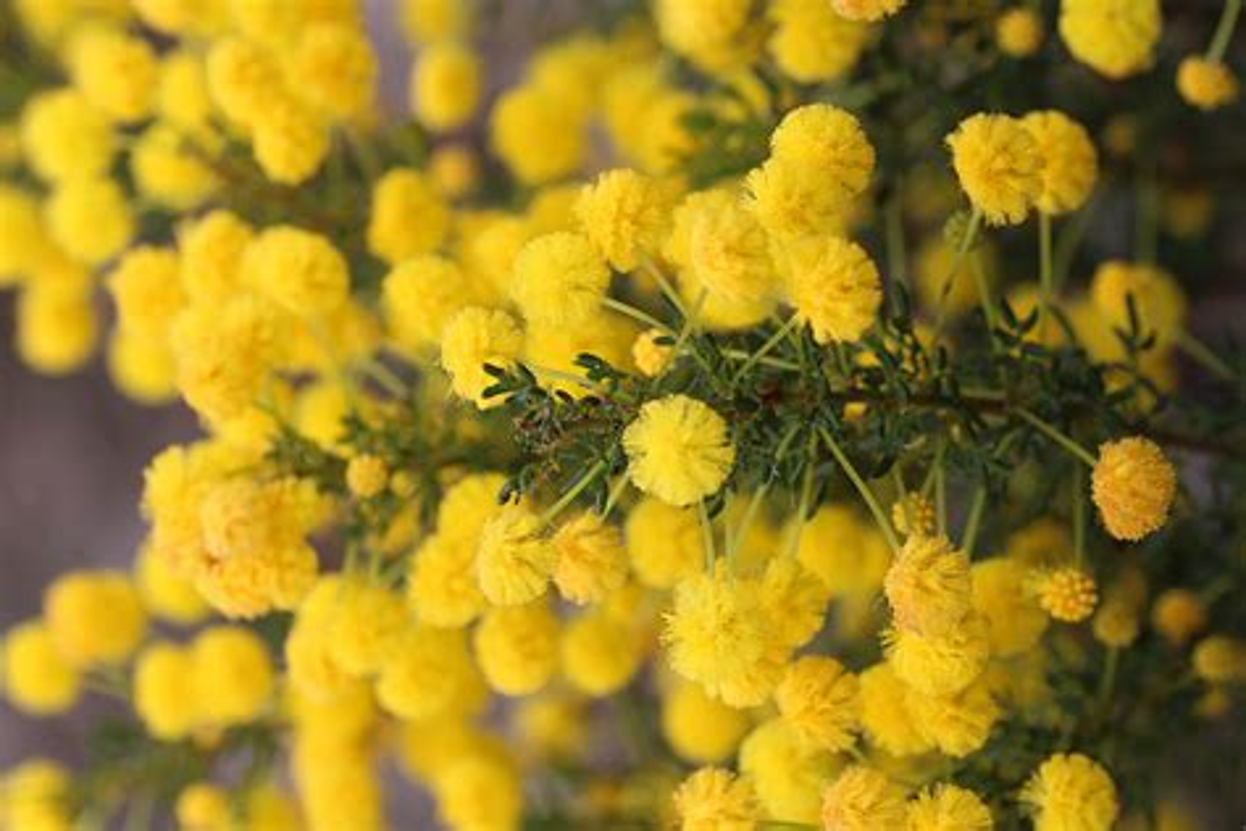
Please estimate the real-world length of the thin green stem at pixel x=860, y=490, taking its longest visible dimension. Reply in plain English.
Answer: The span of the thin green stem at pixel x=860, y=490 along its longest direction is 13 mm.
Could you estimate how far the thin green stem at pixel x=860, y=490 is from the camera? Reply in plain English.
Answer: In camera coordinates, the thin green stem at pixel x=860, y=490 has a depth of 223 mm.
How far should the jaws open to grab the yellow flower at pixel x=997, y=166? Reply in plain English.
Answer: In reality, the yellow flower at pixel x=997, y=166 is 10 mm wide.
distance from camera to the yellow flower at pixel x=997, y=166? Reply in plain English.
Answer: From the viewpoint of this photo, the yellow flower at pixel x=997, y=166 is 221 mm away.
